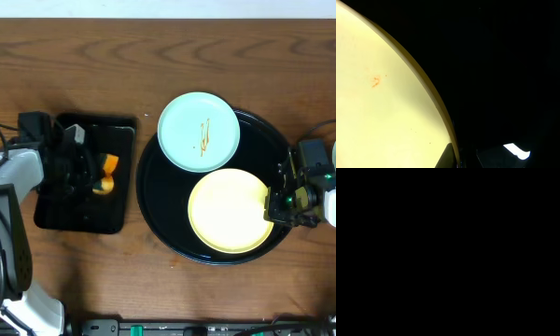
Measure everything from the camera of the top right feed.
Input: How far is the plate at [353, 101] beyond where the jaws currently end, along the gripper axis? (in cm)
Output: 1.9 cm
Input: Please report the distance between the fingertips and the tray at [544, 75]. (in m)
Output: 0.061 m
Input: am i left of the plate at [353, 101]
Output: no
